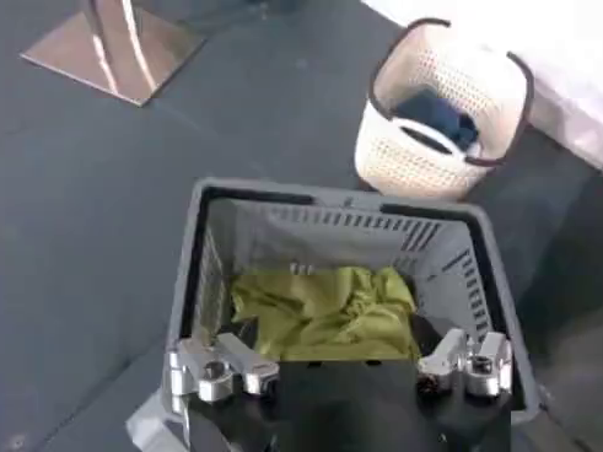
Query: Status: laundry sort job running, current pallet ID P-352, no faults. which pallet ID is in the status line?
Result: The pallet ID is P-352.
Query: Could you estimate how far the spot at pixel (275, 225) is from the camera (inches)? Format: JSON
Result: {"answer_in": 25.9}
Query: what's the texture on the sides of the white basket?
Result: small holes in a woven-look grid
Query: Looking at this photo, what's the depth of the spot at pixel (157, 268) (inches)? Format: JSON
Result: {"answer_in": 28.4}
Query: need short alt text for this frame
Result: A robot's view of a grey crate holding green cloth, with a white basket behind it on a dark floor.
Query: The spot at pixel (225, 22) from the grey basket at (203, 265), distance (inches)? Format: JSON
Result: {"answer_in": 36.5}
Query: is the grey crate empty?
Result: No, there's fabric inside it.
